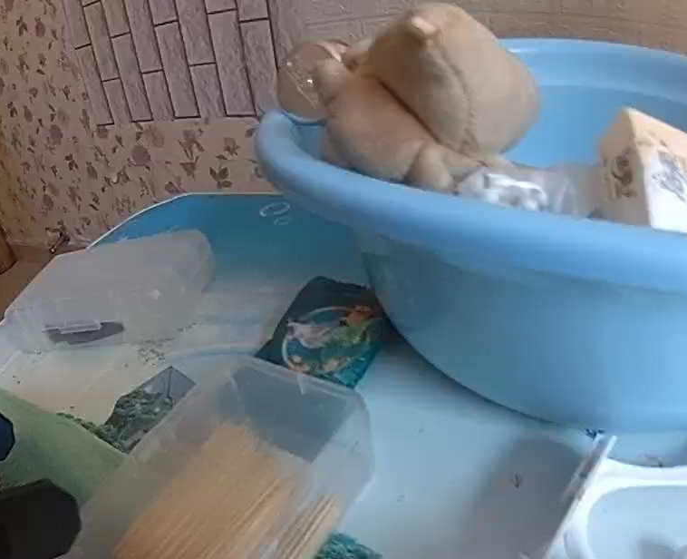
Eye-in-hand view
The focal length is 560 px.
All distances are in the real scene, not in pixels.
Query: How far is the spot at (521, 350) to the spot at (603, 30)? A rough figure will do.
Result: 25 inches
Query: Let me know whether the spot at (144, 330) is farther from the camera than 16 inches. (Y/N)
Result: N
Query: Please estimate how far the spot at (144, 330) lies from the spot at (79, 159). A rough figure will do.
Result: 52 inches
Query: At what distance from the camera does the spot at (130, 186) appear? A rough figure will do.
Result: 52 inches
